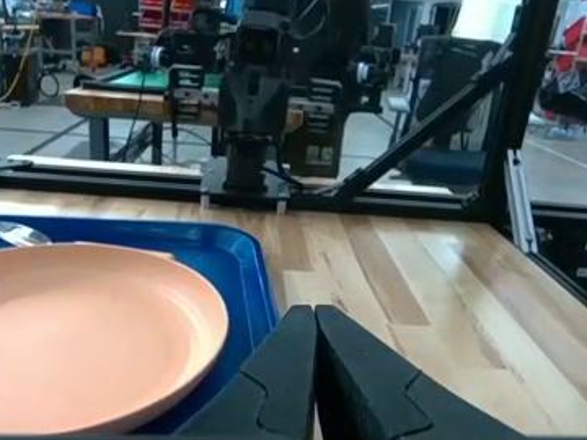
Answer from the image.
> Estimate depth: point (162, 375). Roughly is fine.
14 inches
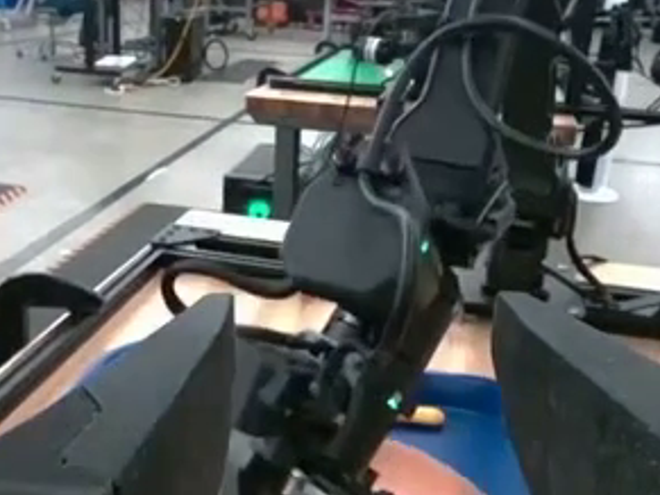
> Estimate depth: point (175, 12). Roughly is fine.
222 inches
